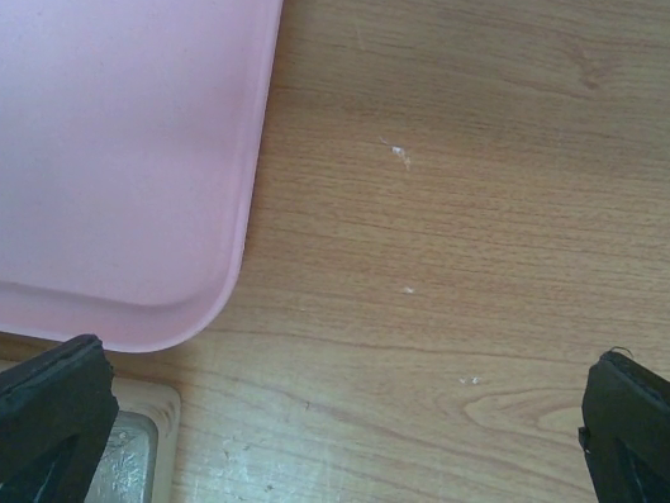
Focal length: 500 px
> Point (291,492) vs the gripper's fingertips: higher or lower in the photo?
lower
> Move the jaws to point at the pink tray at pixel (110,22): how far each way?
left by 8.1 centimeters; up by 5.4 centimeters
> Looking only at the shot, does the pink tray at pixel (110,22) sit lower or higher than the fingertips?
higher
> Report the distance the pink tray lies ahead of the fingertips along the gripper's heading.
10.0 centimeters
